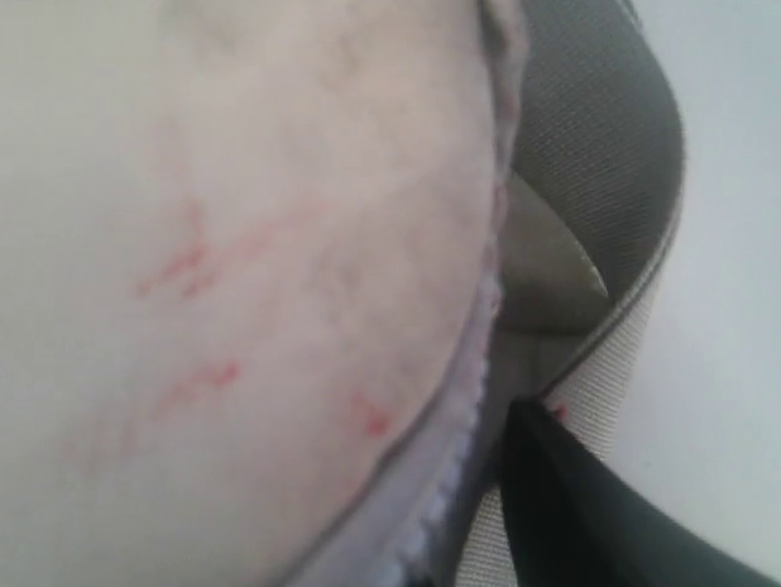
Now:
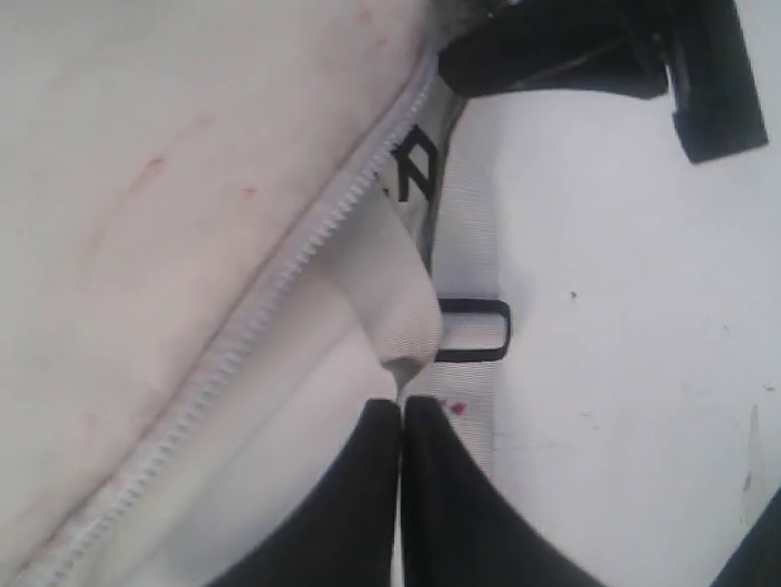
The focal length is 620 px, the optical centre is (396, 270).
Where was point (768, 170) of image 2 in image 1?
out of view
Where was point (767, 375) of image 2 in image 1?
out of view
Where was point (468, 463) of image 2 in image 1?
on the gripper
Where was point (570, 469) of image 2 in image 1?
out of view
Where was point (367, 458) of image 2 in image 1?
on the gripper
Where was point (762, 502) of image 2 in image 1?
out of view
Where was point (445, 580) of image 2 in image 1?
on the gripper
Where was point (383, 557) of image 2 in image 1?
on the gripper
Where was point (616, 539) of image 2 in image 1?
out of view
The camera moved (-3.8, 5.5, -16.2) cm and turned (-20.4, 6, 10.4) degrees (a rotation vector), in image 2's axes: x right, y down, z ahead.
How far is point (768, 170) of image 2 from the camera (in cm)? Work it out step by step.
Same point in image 1: out of view, so can't triangulate
Depth by eye ~ 39.0 cm
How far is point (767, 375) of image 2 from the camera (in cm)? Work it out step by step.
Same point in image 1: out of view, so can't triangulate
Depth by eye ~ 38.8 cm
